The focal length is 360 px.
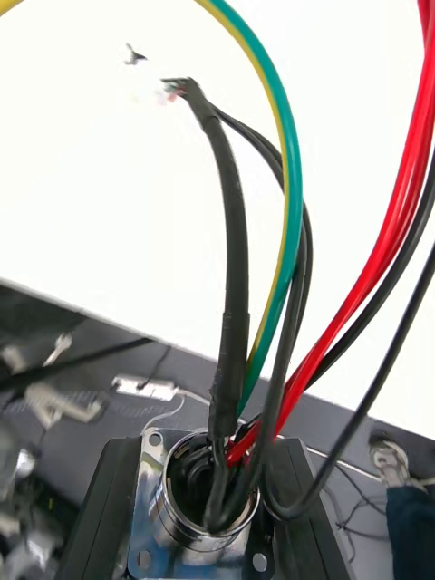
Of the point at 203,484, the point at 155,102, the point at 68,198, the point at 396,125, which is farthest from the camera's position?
the point at 68,198

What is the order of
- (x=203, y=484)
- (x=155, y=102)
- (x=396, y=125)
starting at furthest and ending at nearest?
(x=155, y=102) → (x=396, y=125) → (x=203, y=484)

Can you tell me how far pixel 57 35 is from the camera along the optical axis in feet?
0.805

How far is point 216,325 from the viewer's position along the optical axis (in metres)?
0.295

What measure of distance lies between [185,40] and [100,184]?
0.403 feet

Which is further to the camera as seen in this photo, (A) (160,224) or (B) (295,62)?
(A) (160,224)

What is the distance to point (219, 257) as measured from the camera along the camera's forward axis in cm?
26.5

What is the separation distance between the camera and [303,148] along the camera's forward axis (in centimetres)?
20.8

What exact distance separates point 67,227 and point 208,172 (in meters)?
0.153

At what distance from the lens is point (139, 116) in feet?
0.802

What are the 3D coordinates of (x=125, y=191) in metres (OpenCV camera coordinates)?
(-0.069, -0.075, 0.276)

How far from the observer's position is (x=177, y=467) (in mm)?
90

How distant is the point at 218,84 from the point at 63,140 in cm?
14.0

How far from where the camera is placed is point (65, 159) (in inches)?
11.34

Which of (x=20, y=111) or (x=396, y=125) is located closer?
(x=396, y=125)

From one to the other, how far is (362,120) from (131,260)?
199mm

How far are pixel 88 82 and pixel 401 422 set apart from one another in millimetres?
333

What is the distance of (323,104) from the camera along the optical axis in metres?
0.194

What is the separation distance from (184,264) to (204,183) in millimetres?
66

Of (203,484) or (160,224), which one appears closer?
(203,484)

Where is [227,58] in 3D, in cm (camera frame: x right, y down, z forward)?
(0.7, -13.5, 20.6)

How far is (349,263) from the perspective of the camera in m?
0.225

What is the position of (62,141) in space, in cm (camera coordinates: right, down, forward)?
(-12.2, -11.8, 28.2)
